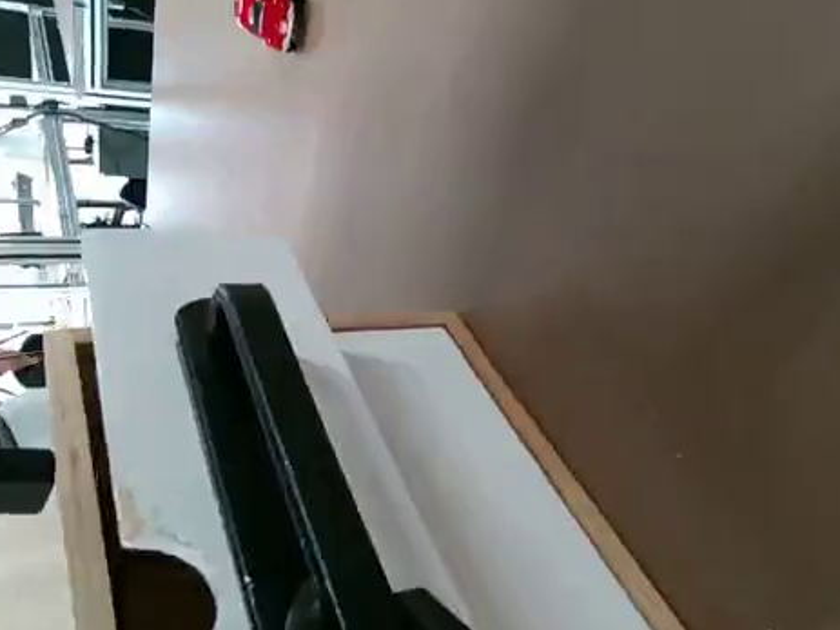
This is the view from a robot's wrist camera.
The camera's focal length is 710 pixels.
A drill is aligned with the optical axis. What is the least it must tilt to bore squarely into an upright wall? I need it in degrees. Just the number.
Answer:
29
